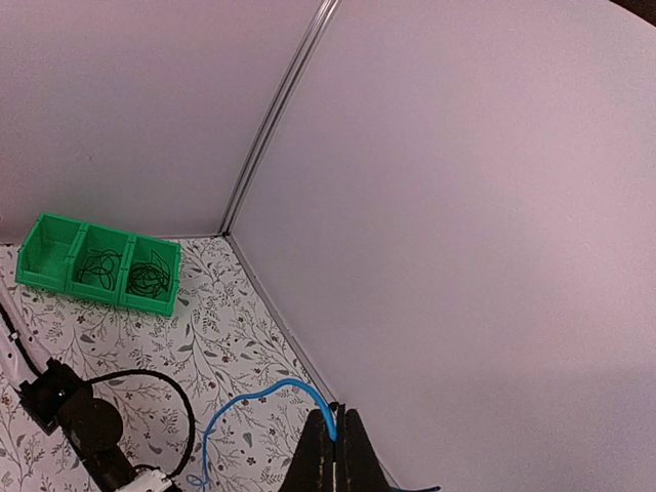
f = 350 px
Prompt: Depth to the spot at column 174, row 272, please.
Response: That's 71.7 centimetres.

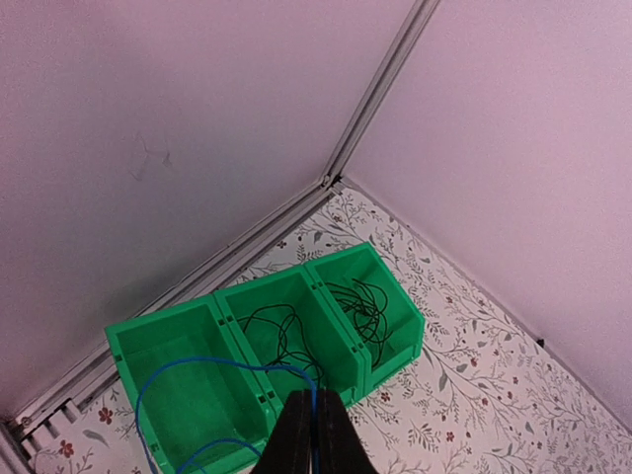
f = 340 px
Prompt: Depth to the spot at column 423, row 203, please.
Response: That's 65.9 centimetres.

